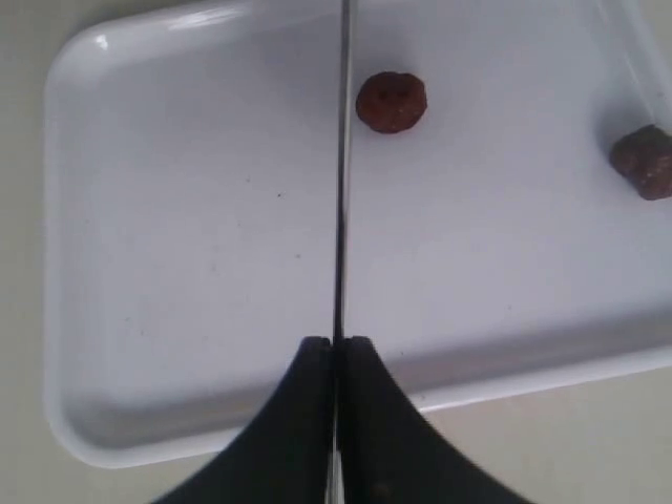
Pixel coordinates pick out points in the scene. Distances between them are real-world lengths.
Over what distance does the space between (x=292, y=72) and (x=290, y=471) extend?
0.194m

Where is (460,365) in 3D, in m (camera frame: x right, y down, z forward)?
(0.045, 0.048, 0.185)

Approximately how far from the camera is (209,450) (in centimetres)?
18.3

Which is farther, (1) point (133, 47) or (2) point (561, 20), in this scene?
(1) point (133, 47)

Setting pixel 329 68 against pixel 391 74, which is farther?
pixel 329 68

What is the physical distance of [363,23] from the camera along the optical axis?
9.26 inches

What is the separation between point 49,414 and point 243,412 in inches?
2.84

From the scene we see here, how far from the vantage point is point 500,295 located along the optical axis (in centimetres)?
19.2

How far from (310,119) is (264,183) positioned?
0.035 m

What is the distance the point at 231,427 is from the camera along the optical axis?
0.606 ft

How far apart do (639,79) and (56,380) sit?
0.257 meters

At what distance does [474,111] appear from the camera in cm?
21.5

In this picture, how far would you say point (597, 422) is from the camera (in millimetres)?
177

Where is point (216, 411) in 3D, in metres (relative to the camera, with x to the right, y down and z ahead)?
(-0.043, 0.066, 0.191)

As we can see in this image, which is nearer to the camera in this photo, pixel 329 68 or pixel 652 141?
pixel 652 141

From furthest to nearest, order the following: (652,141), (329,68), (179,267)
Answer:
(329,68) → (179,267) → (652,141)

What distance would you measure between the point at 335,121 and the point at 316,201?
3.7cm

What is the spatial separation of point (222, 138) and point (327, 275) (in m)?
0.078

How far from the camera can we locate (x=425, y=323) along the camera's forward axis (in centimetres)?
19.2

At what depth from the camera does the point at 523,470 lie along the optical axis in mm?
175

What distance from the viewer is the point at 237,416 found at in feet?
0.617

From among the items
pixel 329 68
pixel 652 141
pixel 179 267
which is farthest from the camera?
pixel 329 68

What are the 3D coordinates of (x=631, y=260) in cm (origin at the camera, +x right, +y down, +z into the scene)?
(10.8, 1.1, 19.0)
